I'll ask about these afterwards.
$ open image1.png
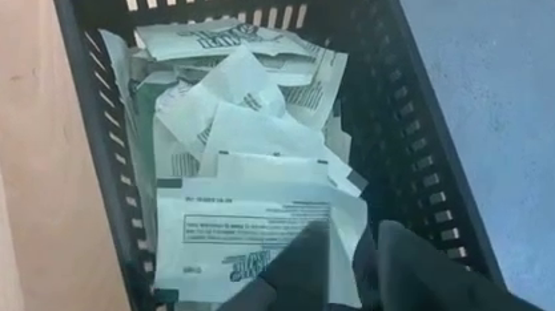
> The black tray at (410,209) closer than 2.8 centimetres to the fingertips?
No.
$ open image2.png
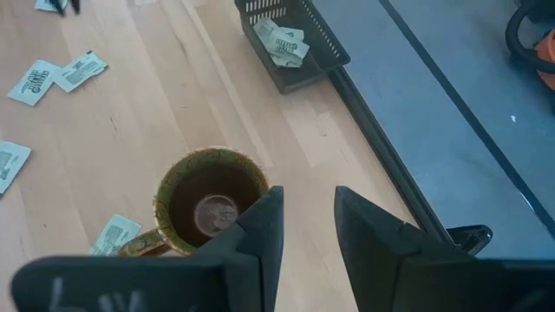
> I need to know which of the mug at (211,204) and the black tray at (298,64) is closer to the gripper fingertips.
The mug.
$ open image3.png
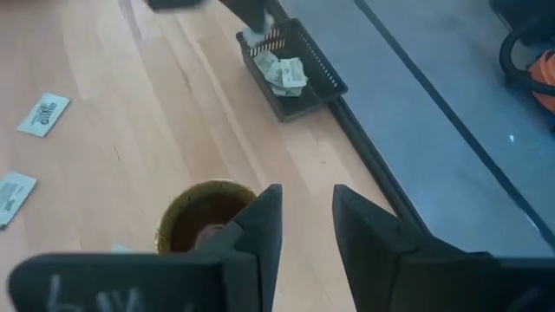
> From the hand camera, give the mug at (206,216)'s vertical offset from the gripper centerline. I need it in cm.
Down: 12.1 centimetres.
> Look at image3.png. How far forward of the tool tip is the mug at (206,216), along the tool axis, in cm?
Around 17.3 centimetres.
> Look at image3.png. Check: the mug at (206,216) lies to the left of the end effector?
Yes.
